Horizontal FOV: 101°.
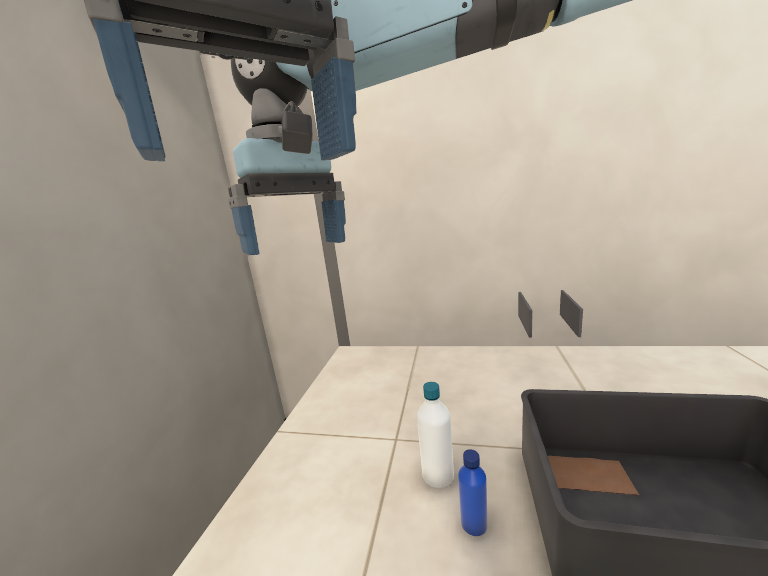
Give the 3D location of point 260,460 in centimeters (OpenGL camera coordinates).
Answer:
(-27.2, -38.0, -69.7)

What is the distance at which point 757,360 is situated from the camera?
2.756 ft

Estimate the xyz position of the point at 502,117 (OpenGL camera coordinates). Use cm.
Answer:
(46.6, 67.0, -124.5)

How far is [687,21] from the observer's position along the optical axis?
1053mm

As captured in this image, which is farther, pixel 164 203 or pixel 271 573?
pixel 164 203

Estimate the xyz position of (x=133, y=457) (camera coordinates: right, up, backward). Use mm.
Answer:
(-837, -566, -1059)

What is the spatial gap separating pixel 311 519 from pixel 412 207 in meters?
1.183

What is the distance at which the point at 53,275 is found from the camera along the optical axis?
871 mm

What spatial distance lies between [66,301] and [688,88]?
6.896ft

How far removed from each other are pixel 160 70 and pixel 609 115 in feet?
5.602

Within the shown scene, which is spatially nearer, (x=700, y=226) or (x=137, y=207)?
(x=137, y=207)

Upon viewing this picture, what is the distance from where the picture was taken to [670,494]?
518mm

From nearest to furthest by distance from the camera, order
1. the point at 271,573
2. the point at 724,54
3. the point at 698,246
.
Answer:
1. the point at 271,573
2. the point at 724,54
3. the point at 698,246

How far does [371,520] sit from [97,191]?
1202mm

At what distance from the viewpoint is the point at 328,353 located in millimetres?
1749

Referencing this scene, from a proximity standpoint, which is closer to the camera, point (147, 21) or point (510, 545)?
point (147, 21)

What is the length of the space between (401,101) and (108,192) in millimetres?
1100

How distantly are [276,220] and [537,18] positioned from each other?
1477 millimetres

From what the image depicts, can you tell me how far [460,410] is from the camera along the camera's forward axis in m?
0.781

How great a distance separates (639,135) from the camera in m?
1.171

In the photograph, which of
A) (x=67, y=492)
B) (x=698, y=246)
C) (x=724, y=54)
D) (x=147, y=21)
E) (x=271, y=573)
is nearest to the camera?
(x=147, y=21)

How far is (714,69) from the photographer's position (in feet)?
3.524

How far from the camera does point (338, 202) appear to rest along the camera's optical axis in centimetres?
38.2
